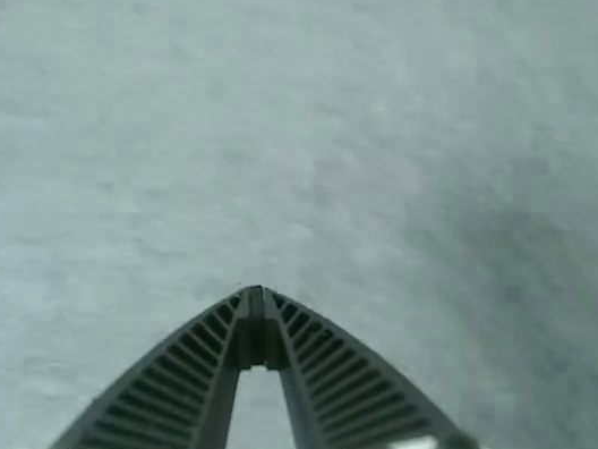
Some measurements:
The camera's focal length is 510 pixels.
Euclidean the bare grey table at x=296, y=109–the spot at pixel x=176, y=362 (mm) = 307
depth of the bare grey table at x=296, y=109 (mm) = 385
the spot at pixel x=220, y=94 behind the spot at pixel x=213, y=377 (depth) (mm) = 298
the spot at pixel x=69, y=111 observed depth (mm) = 411
farther one between the spot at pixel x=176, y=362 and the spot at pixel x=32, y=342 = spot at pixel x=32, y=342
